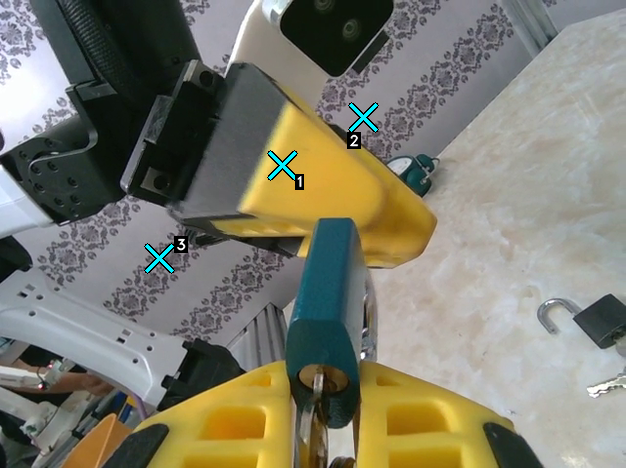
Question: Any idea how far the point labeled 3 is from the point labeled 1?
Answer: 0.667 metres

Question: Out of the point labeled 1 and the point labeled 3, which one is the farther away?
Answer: the point labeled 3

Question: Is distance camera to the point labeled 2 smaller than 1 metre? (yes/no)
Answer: yes

